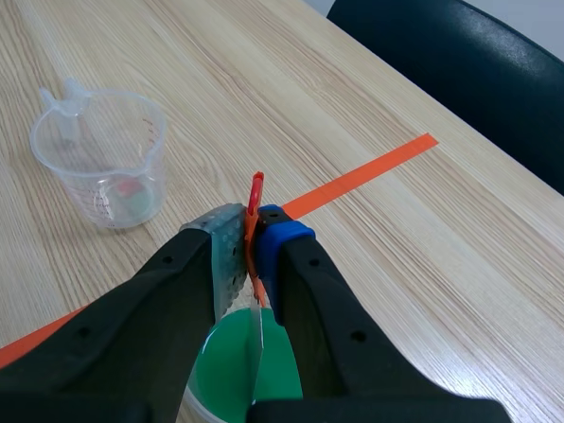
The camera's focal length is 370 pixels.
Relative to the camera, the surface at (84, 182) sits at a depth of 25 centimeters.
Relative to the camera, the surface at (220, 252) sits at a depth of 11 centimeters.
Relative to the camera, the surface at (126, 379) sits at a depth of 7 centimeters.
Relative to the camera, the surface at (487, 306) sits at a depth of 31 centimeters.
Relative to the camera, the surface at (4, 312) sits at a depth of 27 centimeters.
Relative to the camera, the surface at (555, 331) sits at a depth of 30 centimeters.
